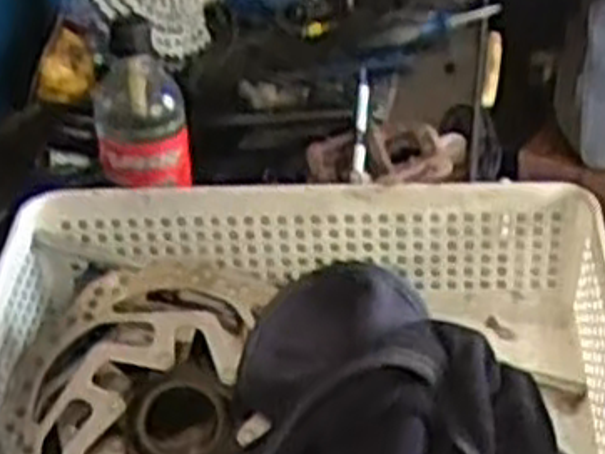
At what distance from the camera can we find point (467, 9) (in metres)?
1.177

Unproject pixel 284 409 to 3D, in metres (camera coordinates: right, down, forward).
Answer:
(-0.008, 0.087, 0.564)

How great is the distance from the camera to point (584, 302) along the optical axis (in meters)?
0.641

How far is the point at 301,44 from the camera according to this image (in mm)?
1157

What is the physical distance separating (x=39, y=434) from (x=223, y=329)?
10.8 cm

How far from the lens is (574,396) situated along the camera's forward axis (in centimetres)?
64.0

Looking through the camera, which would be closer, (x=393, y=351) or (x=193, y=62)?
(x=393, y=351)

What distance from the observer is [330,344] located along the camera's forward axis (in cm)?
57.3

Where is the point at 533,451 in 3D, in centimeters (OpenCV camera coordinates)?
(11.2, 10.9, 56.7)

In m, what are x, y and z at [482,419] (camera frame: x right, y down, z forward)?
(0.084, 0.090, 0.550)

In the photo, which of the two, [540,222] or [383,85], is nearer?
[540,222]

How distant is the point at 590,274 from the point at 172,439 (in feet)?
0.778

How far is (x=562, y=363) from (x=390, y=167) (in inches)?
11.25

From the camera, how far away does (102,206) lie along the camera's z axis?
690mm

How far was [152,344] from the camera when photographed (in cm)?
59.9

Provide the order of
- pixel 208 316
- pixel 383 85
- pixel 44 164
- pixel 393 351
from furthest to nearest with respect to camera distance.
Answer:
1. pixel 383 85
2. pixel 44 164
3. pixel 208 316
4. pixel 393 351

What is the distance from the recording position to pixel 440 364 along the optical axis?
55.1cm

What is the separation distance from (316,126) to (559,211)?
0.367 m

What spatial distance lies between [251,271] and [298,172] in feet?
0.844

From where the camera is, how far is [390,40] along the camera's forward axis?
3.675ft

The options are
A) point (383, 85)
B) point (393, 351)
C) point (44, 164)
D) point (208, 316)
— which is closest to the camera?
point (393, 351)

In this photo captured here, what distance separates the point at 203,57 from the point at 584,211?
0.590 meters

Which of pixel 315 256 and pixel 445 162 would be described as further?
pixel 445 162
